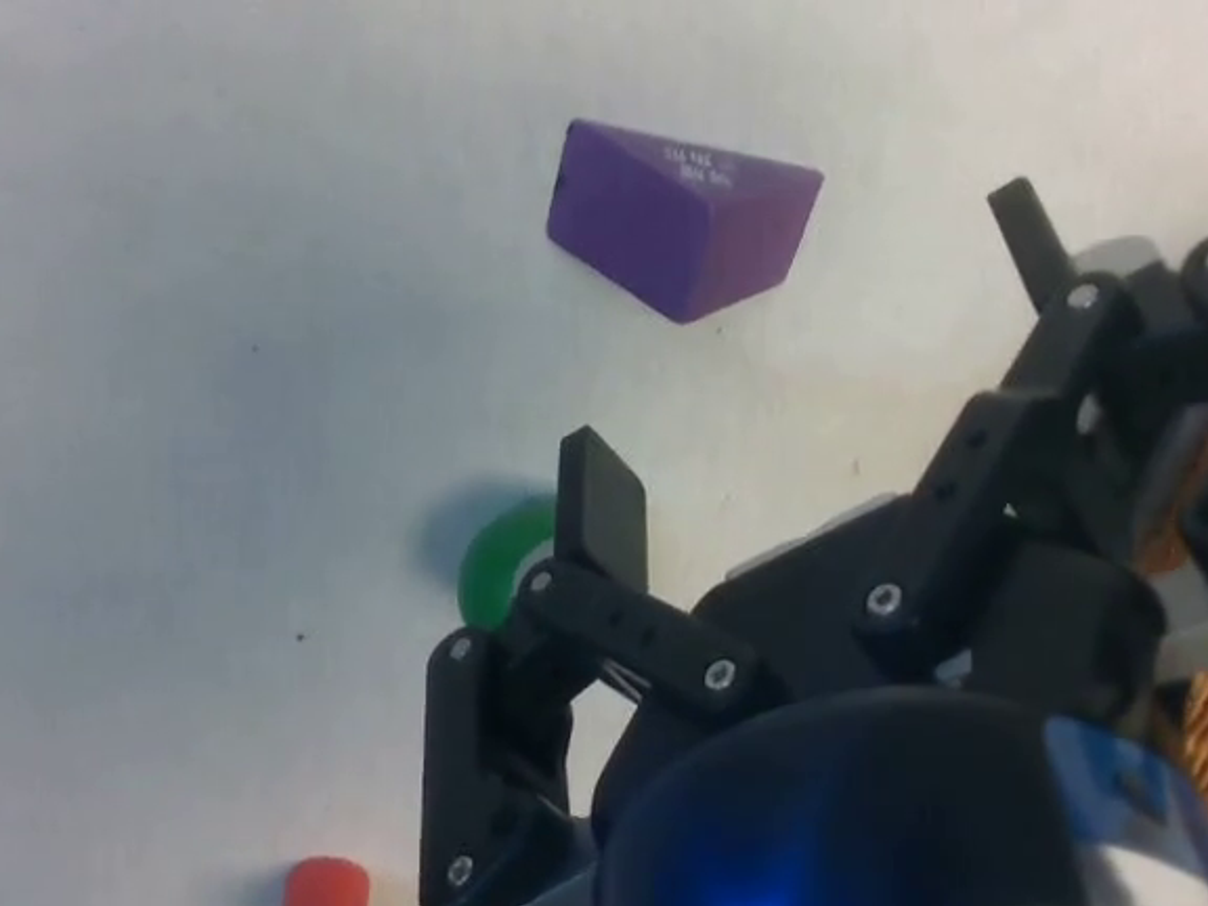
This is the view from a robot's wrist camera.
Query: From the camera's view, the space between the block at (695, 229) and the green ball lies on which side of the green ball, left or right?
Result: Right.
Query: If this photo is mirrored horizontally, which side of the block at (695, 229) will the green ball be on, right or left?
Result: Right.
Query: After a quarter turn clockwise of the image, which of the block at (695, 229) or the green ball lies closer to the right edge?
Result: The block.
